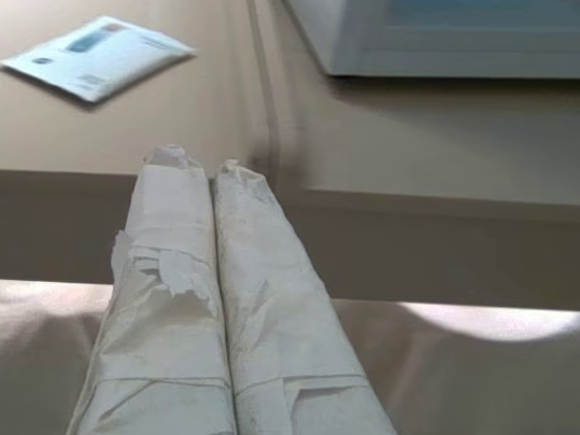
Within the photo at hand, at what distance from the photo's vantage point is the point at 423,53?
1.754 feet

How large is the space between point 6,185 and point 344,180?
0.690ft

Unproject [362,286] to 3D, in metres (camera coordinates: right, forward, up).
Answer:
(0.047, 0.500, -0.048)

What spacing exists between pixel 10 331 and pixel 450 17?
19.29 inches

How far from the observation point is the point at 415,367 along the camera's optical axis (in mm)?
750

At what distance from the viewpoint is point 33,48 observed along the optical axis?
1.736 ft

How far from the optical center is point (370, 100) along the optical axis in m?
0.535

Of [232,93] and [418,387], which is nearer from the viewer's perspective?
[232,93]

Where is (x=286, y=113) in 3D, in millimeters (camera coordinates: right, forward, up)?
(-4, 451, 66)

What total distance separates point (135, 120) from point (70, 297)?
28.7 centimetres

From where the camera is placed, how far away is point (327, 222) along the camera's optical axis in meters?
0.457

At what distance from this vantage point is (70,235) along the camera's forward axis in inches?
17.33

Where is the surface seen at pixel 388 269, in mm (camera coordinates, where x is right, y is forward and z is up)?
(63, 490, -35)

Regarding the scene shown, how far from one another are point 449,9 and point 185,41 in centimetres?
20.1

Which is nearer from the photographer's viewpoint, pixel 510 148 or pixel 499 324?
pixel 510 148

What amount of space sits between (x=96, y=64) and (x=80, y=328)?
289mm

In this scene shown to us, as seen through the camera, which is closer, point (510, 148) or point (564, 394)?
point (510, 148)

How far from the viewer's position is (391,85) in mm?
558

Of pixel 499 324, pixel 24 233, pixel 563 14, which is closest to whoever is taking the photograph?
pixel 24 233

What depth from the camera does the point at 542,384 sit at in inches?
31.08

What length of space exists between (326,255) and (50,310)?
1.096ft

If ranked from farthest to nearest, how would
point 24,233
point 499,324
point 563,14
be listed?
point 499,324, point 563,14, point 24,233

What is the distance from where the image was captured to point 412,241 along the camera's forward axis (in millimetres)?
475
